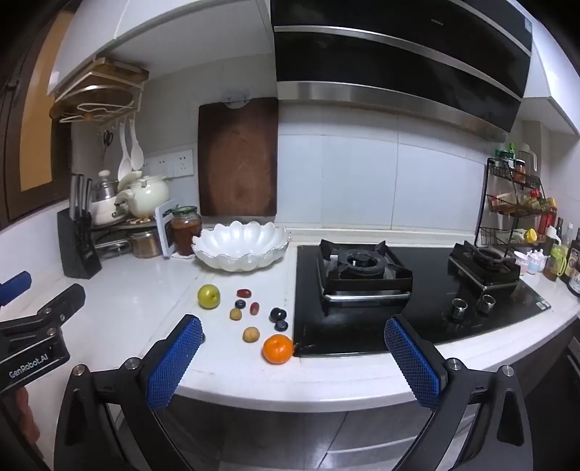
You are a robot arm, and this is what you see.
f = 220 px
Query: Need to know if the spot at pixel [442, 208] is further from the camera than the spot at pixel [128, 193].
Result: Yes
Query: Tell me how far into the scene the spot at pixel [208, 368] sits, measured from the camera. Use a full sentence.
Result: The spot at pixel [208, 368] appears at a camera distance of 0.286 metres.
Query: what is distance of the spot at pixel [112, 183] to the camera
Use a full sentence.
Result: The camera depth at the spot at pixel [112, 183] is 0.565 metres.
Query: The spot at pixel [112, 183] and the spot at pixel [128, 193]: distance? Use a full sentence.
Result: As the crow flies, the spot at pixel [112, 183] to the spot at pixel [128, 193] is 0.176 metres.
